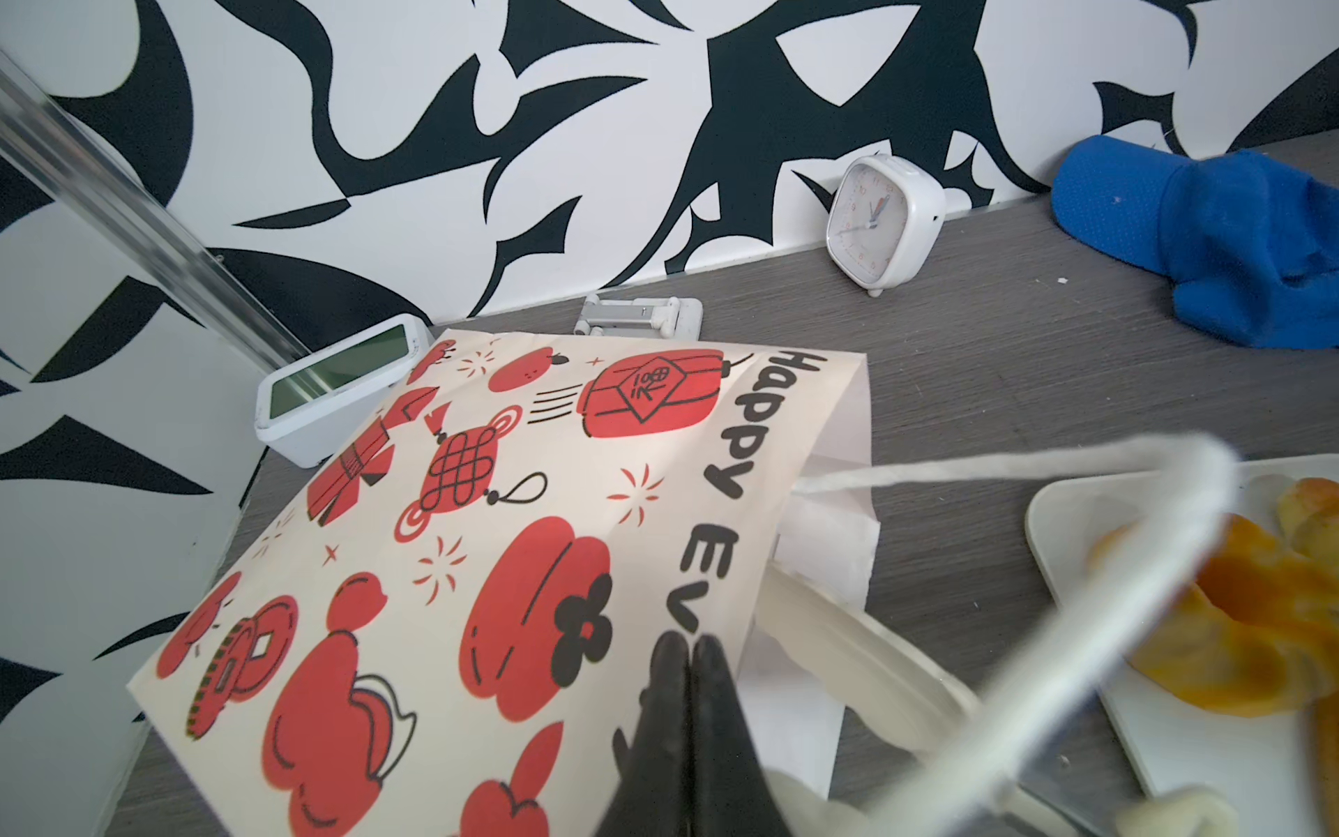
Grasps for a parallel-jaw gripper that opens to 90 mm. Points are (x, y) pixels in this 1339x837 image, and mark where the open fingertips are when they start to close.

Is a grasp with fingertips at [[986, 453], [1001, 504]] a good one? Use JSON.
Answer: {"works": true}

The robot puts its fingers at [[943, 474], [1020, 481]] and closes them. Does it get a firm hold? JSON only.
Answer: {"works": false, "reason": "too_narrow"}

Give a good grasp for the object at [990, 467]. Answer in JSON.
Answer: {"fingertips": [[976, 451], [998, 506]]}

